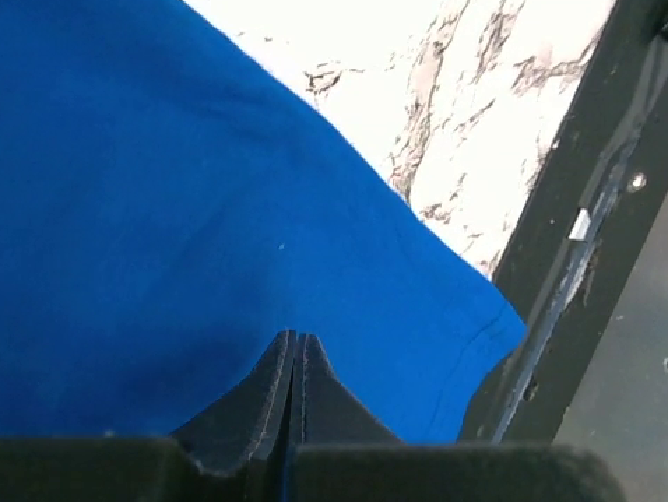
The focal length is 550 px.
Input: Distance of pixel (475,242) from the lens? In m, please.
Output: 0.233 m
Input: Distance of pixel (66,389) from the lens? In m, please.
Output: 0.138 m
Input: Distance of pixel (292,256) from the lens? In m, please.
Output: 0.173 m
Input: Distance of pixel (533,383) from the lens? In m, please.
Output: 0.294 m
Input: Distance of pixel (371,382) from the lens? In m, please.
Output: 0.211 m
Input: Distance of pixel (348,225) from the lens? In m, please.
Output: 0.184 m
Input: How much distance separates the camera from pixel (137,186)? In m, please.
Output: 0.136 m
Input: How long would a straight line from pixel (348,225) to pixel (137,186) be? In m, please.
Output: 0.072 m
